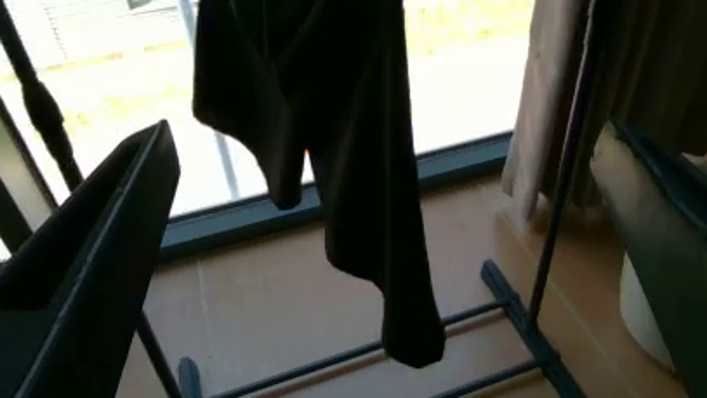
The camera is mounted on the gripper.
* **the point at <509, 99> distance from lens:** 1.73 m
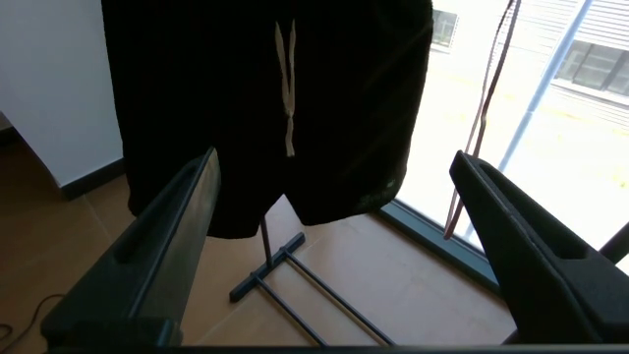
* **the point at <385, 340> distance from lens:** 1.11 m
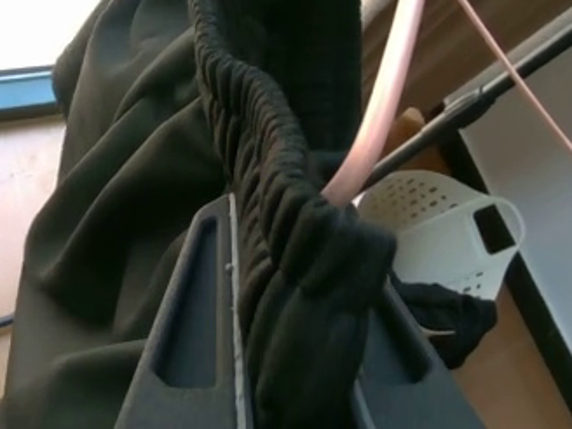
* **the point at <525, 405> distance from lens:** 1.66 m
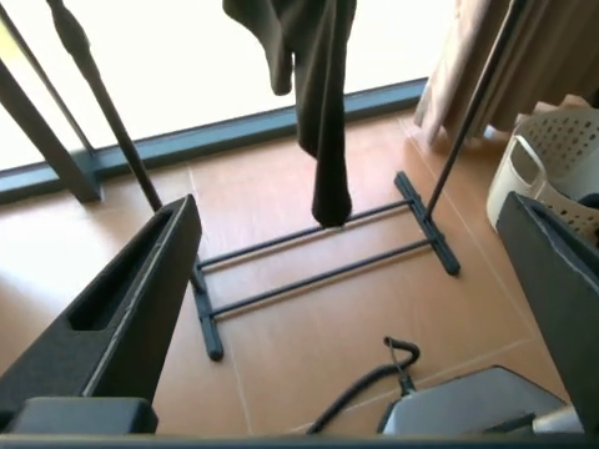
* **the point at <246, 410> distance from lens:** 1.09 m
